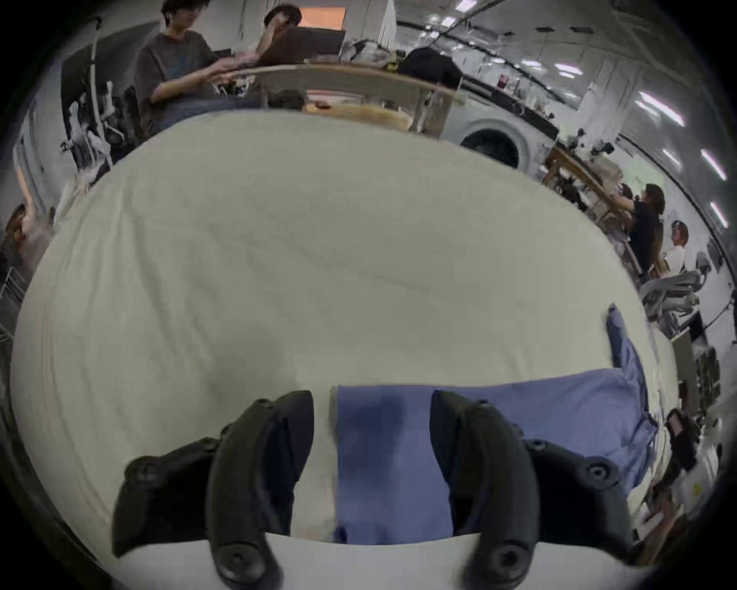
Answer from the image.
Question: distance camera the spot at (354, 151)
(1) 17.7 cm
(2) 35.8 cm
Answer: (2) 35.8 cm

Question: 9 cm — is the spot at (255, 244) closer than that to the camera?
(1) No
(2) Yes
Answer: (1) No

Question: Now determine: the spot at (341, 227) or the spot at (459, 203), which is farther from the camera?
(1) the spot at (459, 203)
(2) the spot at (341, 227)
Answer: (1) the spot at (459, 203)

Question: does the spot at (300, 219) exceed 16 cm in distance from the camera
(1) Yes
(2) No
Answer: (1) Yes

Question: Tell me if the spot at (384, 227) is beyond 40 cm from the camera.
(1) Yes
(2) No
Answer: (2) No

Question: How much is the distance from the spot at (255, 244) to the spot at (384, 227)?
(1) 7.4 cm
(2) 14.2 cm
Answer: (2) 14.2 cm

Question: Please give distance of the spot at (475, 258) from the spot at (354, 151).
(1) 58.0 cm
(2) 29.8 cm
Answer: (2) 29.8 cm

